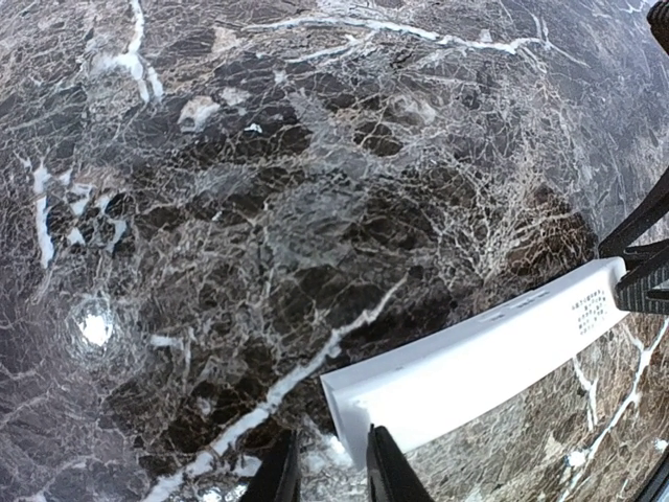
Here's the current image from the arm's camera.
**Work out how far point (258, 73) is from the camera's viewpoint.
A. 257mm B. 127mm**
B

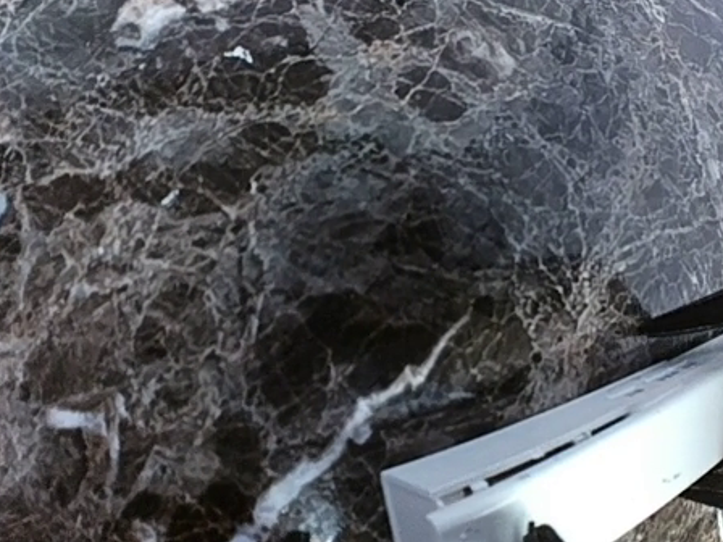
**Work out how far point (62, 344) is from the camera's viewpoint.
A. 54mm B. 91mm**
B

